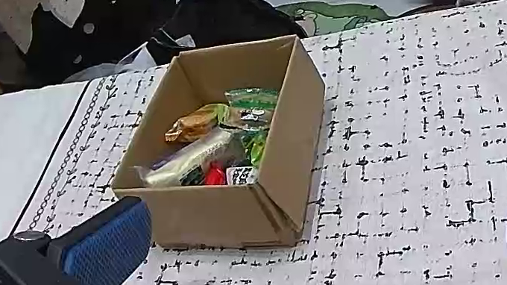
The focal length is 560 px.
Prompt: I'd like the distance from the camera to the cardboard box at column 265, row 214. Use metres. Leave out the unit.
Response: 0.458

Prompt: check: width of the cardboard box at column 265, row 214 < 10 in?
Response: Yes

